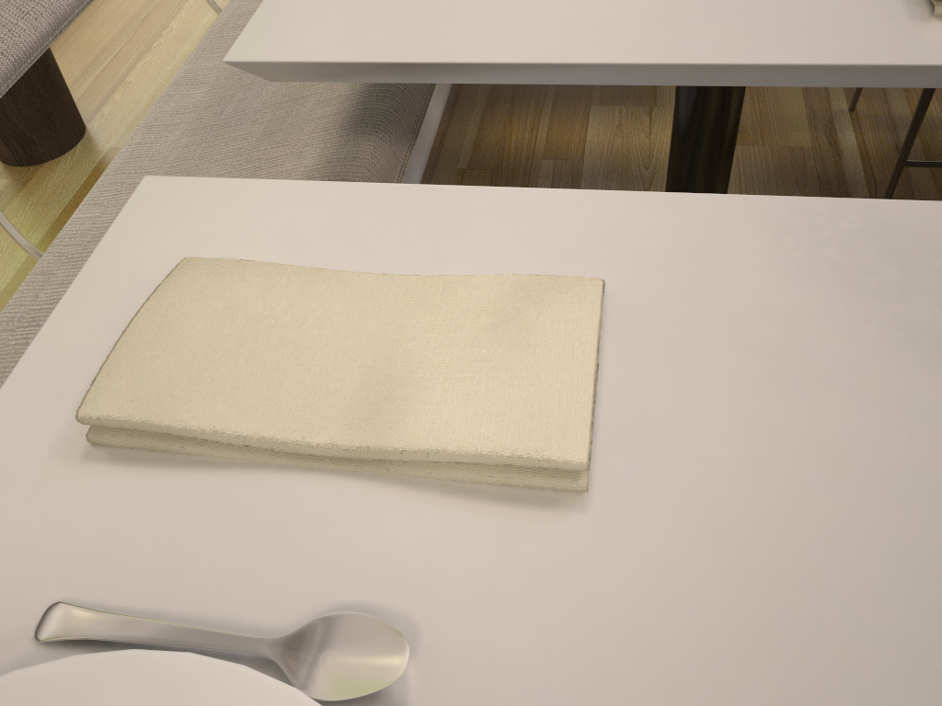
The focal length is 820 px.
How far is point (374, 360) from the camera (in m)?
0.450
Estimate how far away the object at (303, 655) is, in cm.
36.3
